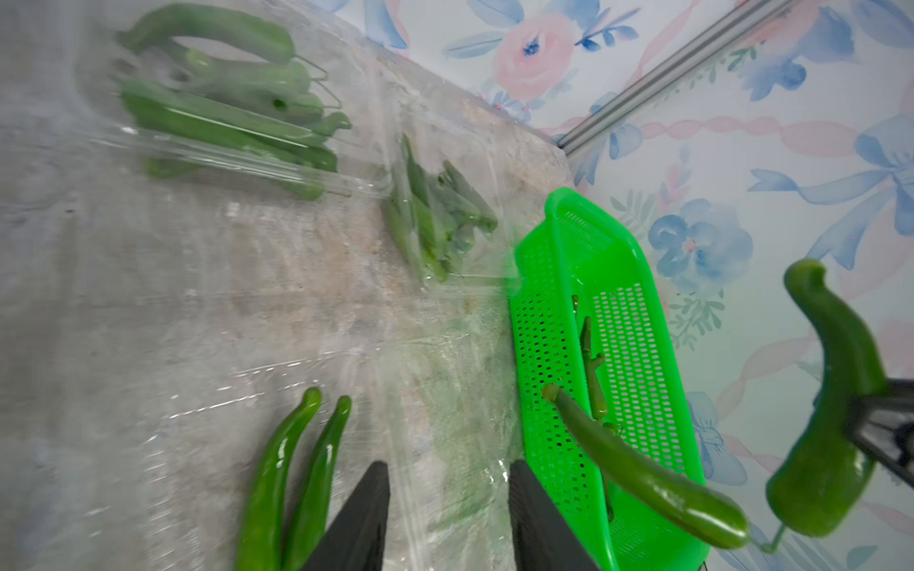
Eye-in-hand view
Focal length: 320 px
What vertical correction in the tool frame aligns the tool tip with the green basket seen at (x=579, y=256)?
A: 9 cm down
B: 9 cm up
A
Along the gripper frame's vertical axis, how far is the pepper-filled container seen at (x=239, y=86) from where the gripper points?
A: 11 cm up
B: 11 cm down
A
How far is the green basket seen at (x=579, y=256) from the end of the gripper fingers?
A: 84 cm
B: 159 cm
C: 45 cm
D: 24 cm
C
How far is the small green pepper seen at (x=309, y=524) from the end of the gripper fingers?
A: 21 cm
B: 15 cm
B
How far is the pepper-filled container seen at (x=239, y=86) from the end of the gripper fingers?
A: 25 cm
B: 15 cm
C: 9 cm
A
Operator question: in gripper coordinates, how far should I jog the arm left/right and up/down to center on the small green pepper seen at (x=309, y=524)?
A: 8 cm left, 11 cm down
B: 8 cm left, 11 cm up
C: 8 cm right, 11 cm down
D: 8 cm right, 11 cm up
A
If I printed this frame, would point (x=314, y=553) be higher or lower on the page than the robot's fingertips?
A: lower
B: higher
A
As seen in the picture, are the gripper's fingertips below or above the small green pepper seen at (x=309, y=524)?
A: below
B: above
B
